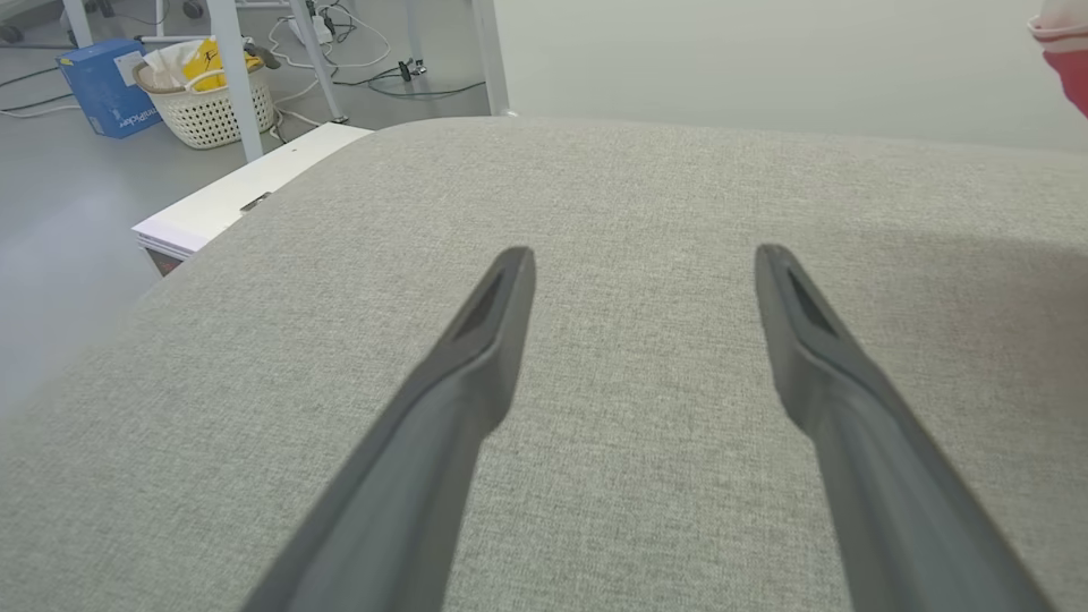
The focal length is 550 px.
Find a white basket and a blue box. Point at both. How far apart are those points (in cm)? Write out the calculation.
White basket: at (197, 116), depth ≈ 118.5 cm
Blue box: at (96, 67), depth ≈ 121.0 cm
Gap across the image ≈ 29.3 cm
Depth gap = 121.0 - 118.5 = 2.5 cm
Distance = sqrt(gap across the image^2 + depth gap^2) = sqrt(29.3^2 + 2.5^2) = 29.4 cm
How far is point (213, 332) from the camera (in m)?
0.27
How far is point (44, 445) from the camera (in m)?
0.22
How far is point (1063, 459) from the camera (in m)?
0.19
